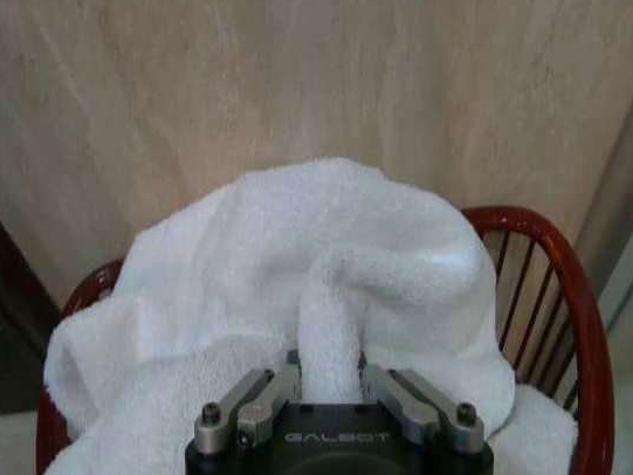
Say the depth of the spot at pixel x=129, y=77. Roughly 243 mm
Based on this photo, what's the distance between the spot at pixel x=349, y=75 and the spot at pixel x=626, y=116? Roughly 200 mm
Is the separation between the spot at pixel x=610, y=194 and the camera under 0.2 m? No
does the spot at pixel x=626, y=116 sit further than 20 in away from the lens No
